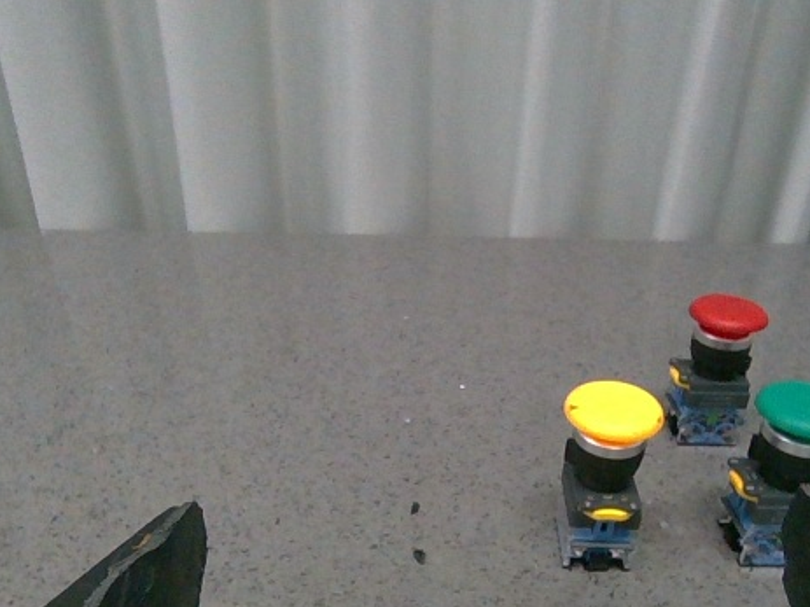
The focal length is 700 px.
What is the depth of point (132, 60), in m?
0.631
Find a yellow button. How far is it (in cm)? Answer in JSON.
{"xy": [614, 413], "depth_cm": 27.3}
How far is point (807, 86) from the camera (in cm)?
61.4
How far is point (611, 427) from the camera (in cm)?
26.5
